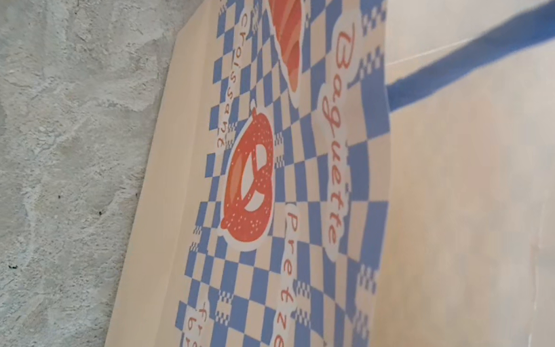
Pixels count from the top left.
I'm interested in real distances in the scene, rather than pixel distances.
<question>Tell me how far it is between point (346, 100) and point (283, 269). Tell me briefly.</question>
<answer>Between point (346, 100) and point (283, 269), the distance is 47mm.</answer>
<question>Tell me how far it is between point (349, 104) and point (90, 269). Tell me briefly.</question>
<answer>Between point (349, 104) and point (90, 269), the distance is 283mm.</answer>
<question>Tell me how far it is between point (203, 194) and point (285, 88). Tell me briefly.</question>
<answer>Between point (203, 194) and point (285, 88), the distance is 84mm.</answer>
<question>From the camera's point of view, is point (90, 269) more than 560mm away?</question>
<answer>no</answer>
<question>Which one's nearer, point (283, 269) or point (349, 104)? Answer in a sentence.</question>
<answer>Between point (283, 269) and point (349, 104), the one that comes first in depth is point (349, 104).</answer>
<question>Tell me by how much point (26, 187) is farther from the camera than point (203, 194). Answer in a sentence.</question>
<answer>Point (26, 187) is more remote from the camera than point (203, 194) by 116mm.</answer>
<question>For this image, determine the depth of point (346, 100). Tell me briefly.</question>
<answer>The z-distance from the camera to point (346, 100) is 96mm.</answer>
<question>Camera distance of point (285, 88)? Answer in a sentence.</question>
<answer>Relative to the camera, point (285, 88) sits at a depth of 133mm.</answer>
